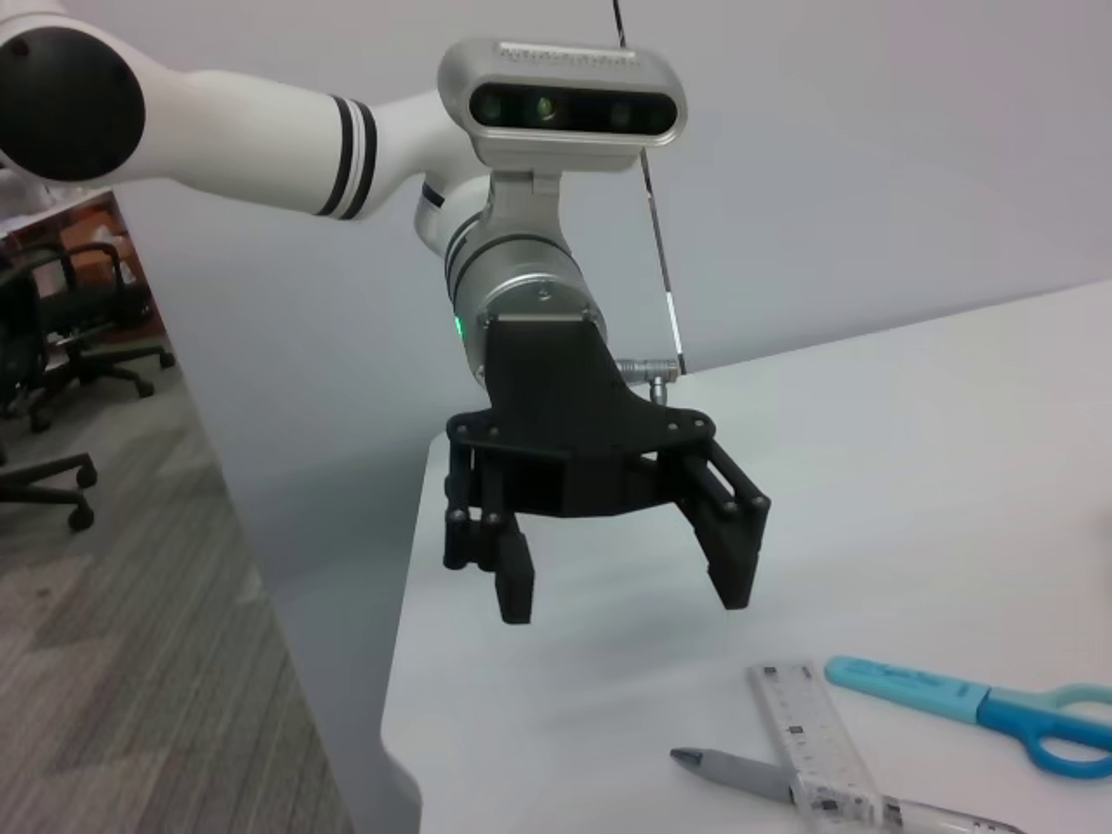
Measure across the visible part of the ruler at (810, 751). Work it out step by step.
Physical size ~ 2.8 cm
Edge pixels: (786, 764), (846, 734)
Apparent size = sqrt((846 - 786)**2 + (764 - 734)**2) = 67 px
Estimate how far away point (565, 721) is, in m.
0.471
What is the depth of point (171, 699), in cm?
202.5
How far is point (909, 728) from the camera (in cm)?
42.2
